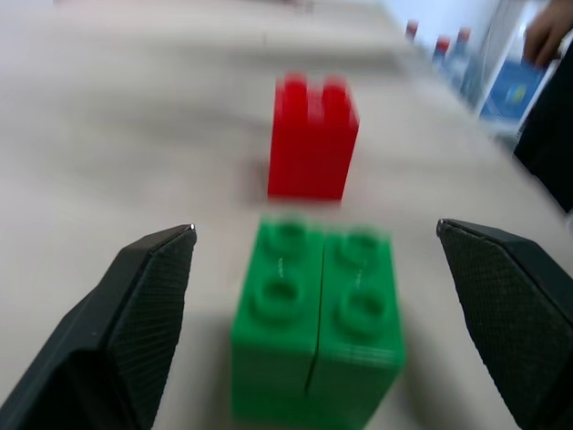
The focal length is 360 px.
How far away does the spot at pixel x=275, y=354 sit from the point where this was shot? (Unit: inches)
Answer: Roughly 2.8 inches
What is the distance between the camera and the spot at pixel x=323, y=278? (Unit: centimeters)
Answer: Roughly 8.3 centimeters
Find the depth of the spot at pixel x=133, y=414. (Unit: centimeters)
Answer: Roughly 6.2 centimeters
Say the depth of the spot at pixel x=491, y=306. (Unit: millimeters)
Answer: Roughly 77 millimeters
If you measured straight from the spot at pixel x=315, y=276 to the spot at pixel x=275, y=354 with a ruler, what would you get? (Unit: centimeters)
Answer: Roughly 2.0 centimeters
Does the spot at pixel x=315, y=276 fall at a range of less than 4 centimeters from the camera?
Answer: Nope
